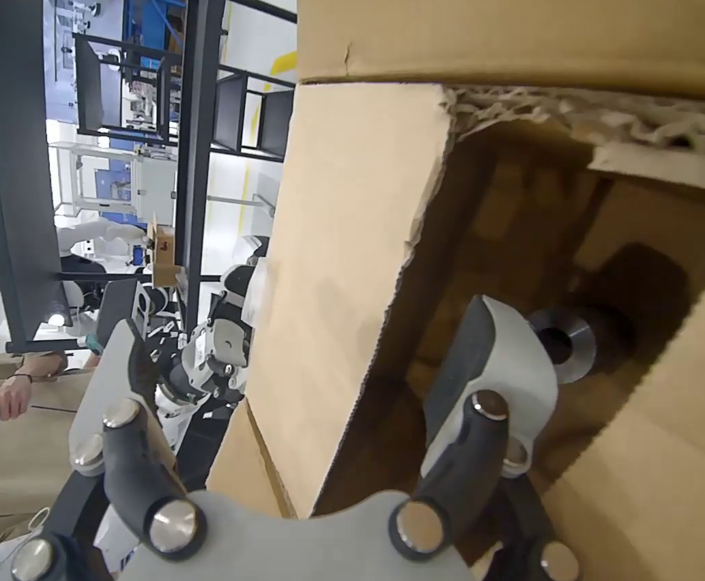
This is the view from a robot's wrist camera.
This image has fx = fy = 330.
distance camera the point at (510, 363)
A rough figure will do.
Roughly 3 in.
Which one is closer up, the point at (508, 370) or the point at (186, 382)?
The point at (508, 370).
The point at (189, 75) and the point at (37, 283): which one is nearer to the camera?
The point at (37, 283).
